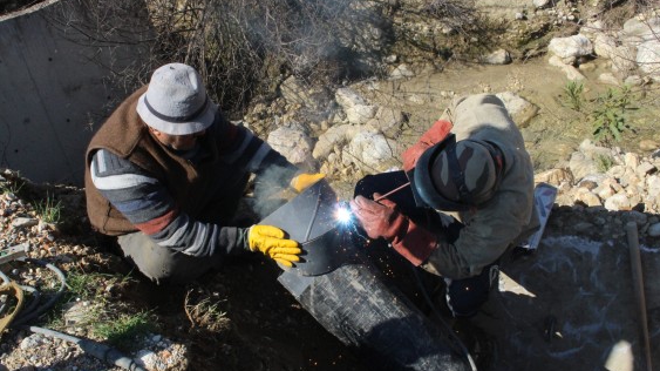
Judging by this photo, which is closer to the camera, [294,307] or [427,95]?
[294,307]

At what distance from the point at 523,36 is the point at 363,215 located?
172 inches

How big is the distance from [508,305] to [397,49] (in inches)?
132

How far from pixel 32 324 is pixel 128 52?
12.5ft

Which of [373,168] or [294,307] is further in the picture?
[373,168]

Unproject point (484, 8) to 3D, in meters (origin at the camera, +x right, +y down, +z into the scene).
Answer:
(1.69, -1.93, 6.49)

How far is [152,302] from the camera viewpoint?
3.25 metres

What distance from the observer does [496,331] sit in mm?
4060

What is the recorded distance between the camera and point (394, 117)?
5.78m

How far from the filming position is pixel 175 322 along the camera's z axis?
2.94 meters

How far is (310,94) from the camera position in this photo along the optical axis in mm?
6051

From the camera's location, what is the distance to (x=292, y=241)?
106 inches

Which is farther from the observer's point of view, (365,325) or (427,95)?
(427,95)

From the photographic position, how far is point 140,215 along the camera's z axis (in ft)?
9.24

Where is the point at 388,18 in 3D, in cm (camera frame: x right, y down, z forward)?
(64, -184, 652)

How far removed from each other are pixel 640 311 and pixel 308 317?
206cm

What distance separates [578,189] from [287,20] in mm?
3121

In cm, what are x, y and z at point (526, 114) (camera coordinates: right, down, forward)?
(188, -68, 567)

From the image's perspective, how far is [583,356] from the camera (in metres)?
3.92

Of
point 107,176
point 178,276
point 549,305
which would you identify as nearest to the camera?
point 107,176

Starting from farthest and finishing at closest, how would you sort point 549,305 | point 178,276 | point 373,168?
point 373,168 → point 549,305 → point 178,276

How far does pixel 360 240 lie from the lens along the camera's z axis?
3269mm

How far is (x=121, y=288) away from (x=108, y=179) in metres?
0.61
